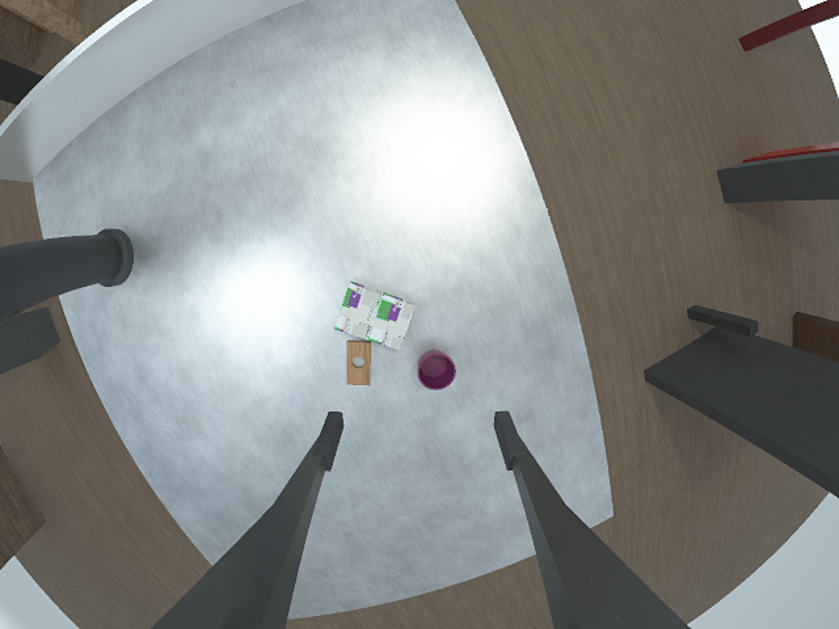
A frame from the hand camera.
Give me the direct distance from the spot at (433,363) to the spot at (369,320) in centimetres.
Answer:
11
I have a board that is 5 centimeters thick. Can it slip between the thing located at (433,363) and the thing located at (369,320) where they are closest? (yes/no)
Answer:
no
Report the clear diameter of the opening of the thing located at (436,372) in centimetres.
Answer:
5
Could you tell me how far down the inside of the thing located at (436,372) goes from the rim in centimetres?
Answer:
3
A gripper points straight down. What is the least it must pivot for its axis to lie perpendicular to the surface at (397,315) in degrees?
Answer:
0
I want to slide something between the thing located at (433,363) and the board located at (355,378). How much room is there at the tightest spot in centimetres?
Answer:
6
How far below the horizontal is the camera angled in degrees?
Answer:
78
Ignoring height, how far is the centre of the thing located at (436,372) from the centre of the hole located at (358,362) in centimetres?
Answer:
10
